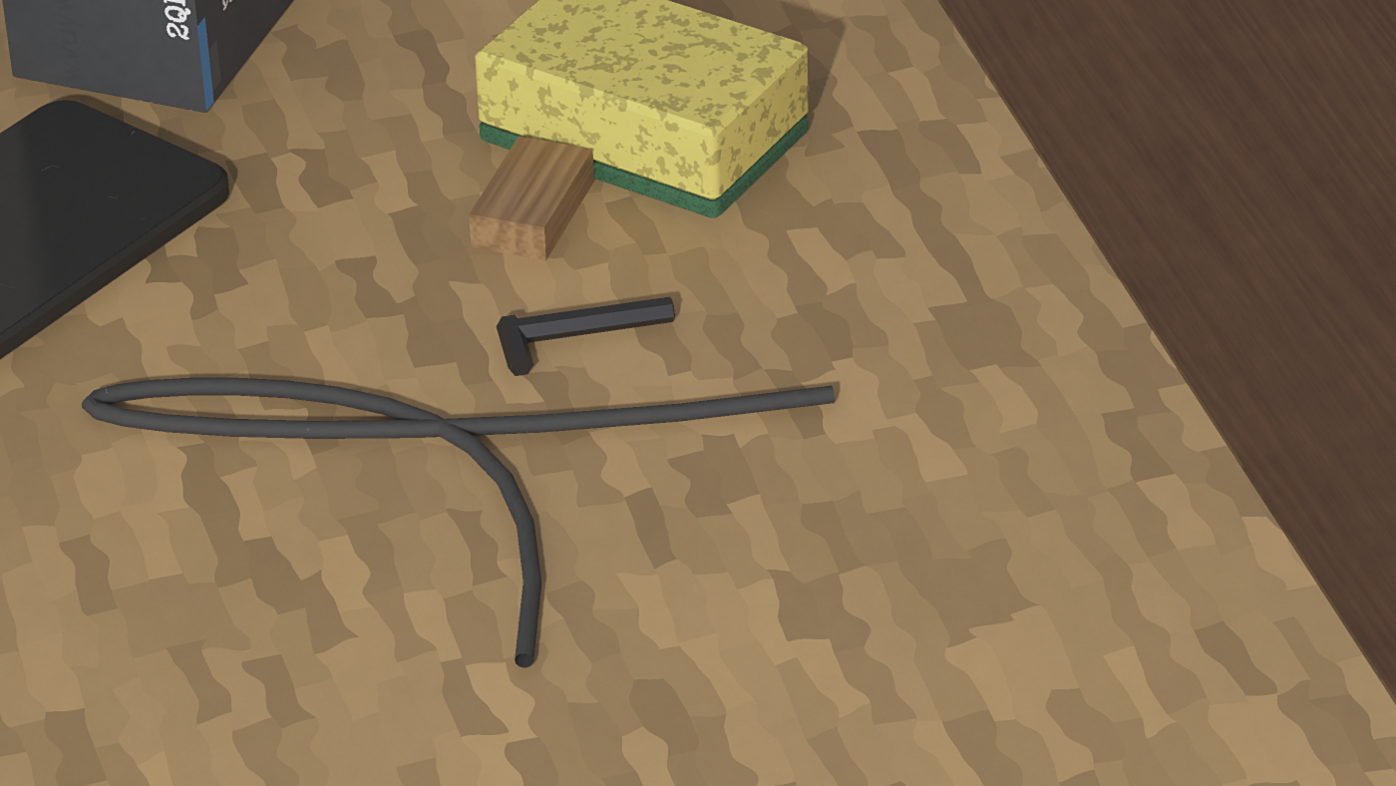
What is the distance between the camera and the hex key located at [575, 325], in feet?
=> 4.3
I need to know which is nearer the camera, the surface at [1303, 217] or the block located at [531, 197].
=> block located at [531, 197]
So how far is the hex key located at [575, 325] from the sponge located at [648, 95], in feet?
=> 0.3
What is the distance between the camera and the surface at [556, 226], in feet?
=> 4.5
